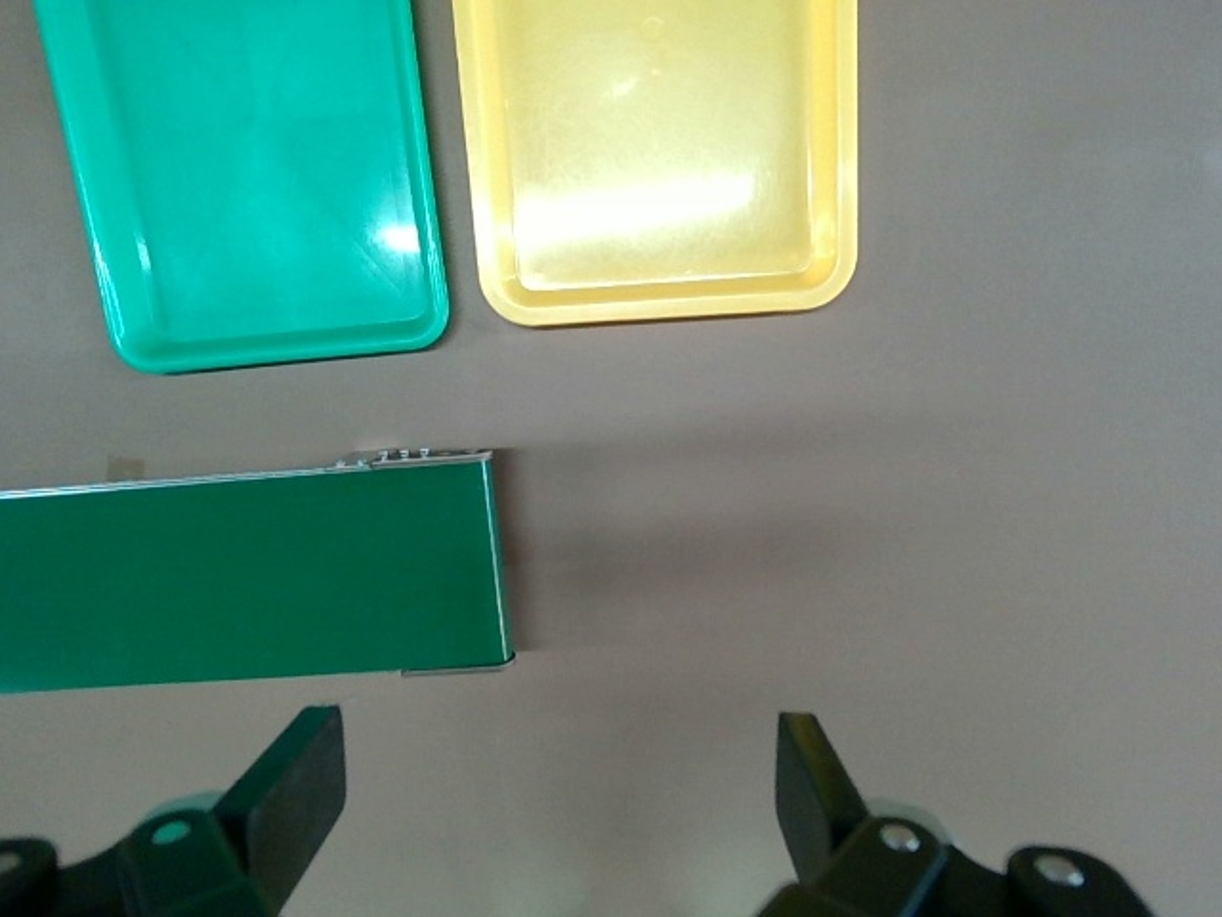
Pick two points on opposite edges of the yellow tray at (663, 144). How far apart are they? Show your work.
Real size ≈ 26.6 cm
Edge pixels: (470, 162), (856, 162)
Apparent size = 856 - 470 = 386 px
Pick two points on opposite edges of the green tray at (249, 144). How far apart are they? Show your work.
Real size ≈ 25.1 cm
Edge pixels: (78, 194), (427, 149)
Apparent size = sqrt((427 - 78)^2 + (194 - 149)^2) = 352 px
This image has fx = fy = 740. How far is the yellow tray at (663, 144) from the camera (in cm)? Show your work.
Depth = focal length * real size / apparent size = 740 * 26.6 / 386 = 51.0 cm
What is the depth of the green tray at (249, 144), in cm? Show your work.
Depth = focal length * real size / apparent size = 740 * 25.1 / 352 = 52.8 cm
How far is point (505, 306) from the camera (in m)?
0.530
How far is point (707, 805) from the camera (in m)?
0.630
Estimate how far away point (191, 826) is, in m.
0.108
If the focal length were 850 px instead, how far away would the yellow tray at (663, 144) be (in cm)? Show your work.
Depth = focal length * real size / apparent size = 850 * 26.6 / 386 = 58.6 cm
